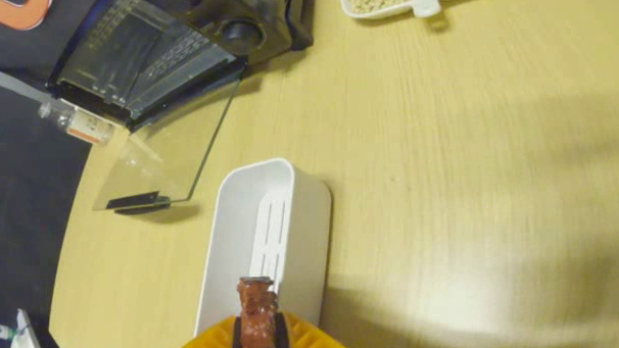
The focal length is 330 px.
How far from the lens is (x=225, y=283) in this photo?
212 mm

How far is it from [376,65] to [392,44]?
0.096ft

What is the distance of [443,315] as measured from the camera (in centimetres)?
14.2

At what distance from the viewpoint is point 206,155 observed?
341mm

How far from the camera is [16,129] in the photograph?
0.67 metres

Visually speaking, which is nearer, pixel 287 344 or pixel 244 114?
pixel 287 344

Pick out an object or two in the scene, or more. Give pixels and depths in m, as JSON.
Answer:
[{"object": "small bottle", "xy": [73, 121], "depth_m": 0.602}, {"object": "white tray", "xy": [304, 209], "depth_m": 0.192}, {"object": "wooden table", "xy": [519, 154], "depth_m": 0.157}]

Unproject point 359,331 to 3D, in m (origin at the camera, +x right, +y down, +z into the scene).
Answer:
(0.031, 0.101, 0.165)

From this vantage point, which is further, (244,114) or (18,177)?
(18,177)

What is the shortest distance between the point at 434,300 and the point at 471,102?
0.455 feet

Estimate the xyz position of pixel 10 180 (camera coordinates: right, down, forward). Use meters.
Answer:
(-0.846, 0.007, 0.649)

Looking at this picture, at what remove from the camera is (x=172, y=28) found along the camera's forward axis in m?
0.52

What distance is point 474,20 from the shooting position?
8.35 inches

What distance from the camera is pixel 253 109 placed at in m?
0.34

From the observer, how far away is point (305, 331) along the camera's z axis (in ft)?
0.40

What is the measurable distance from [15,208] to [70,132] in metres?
0.38

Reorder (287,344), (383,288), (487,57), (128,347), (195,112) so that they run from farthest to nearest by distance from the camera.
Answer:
(195,112), (128,347), (487,57), (383,288), (287,344)

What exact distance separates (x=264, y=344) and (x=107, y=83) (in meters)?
0.51
